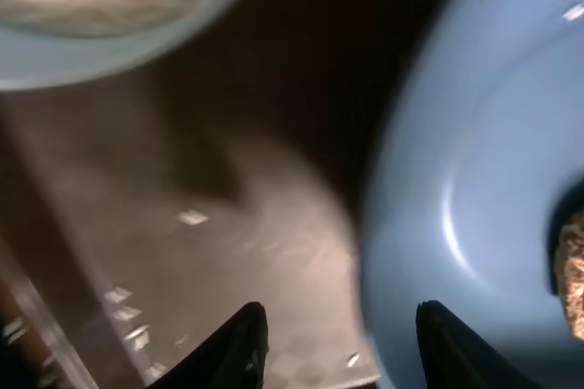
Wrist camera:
Would the gripper have to move left or right to meet the white bowl at 41,59? -> left
Determine if the end effector, advanced 6 cm along its pointing direction, would still be short of the white bowl at 41,59. -> no
Tell me the up/down offset of the white bowl at 41,59 relative to the end effector's line of sight in the wrist image. -> 6.3 cm up
